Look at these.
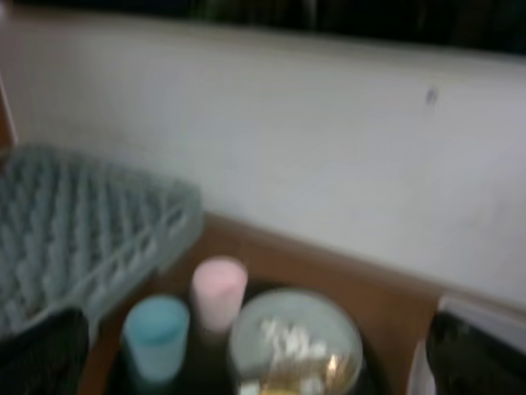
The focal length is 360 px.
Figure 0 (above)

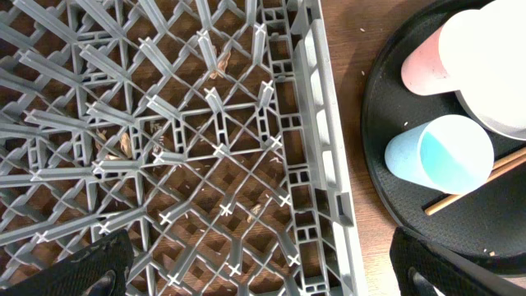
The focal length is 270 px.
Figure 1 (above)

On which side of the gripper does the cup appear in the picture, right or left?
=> Right
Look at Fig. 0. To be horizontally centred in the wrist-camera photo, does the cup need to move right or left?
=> Right
